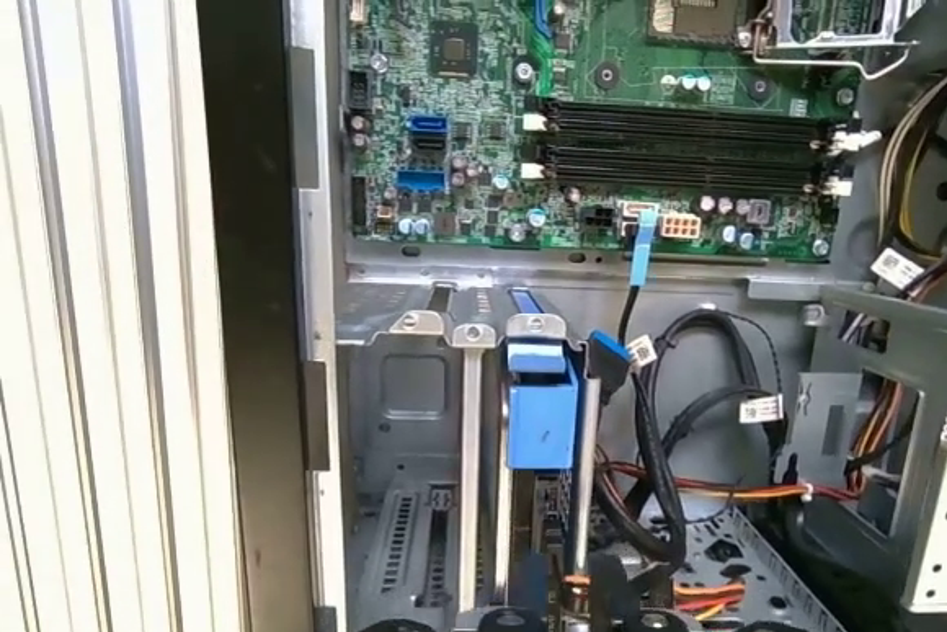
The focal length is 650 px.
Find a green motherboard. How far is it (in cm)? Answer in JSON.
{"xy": [510, 123], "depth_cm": 31.0}
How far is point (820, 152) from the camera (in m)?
0.319
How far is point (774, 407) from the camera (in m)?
0.339
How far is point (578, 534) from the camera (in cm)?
22.1
